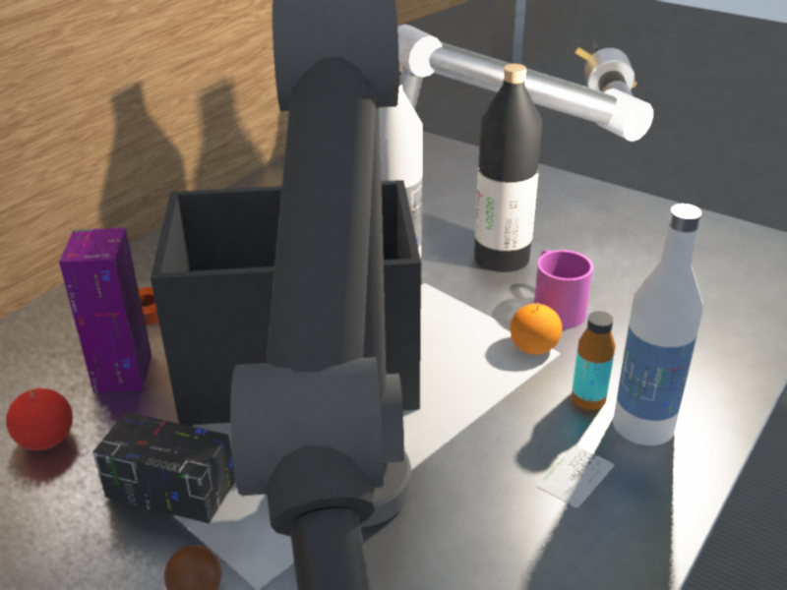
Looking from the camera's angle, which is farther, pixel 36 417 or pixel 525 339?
pixel 525 339

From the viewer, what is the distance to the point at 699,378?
119.5 centimetres

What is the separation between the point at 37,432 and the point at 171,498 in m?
0.194

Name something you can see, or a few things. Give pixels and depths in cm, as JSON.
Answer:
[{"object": "mug", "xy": [564, 291], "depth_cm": 124.8}, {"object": "box", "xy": [106, 309], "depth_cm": 110.8}]

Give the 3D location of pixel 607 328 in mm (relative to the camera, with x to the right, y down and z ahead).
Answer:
(255, 40, 1084)

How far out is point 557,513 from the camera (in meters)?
1.008

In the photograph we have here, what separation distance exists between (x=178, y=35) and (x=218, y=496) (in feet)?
2.521

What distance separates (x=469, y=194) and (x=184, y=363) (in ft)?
2.327

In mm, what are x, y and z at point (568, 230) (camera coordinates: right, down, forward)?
(289, -107, 1505)

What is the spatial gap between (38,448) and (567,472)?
0.621 meters

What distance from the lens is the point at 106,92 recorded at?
4.416 ft

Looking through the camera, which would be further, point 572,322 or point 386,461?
point 572,322

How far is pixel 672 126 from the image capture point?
3852 millimetres

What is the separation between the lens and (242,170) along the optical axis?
165.7 cm

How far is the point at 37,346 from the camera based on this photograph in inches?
49.75

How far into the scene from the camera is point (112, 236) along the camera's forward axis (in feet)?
3.646

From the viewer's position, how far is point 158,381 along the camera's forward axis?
47.27 inches

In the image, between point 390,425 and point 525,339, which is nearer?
point 390,425
